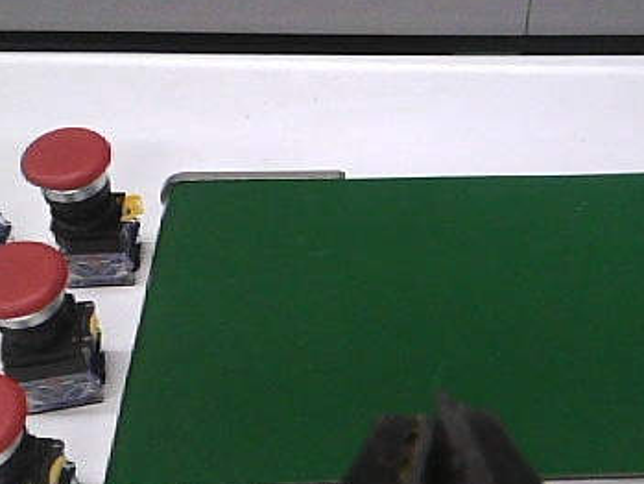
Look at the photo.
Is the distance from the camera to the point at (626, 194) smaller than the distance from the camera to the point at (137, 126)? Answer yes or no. yes
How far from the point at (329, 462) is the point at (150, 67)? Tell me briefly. Roughly 34.5 cm.
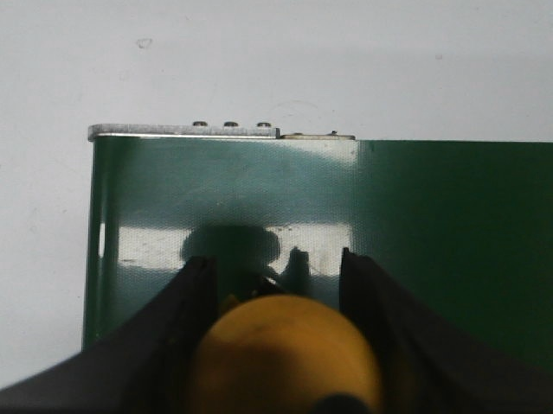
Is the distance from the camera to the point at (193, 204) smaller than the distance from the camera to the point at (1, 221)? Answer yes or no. yes
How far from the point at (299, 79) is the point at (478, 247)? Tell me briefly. Roughly 14.0 cm.
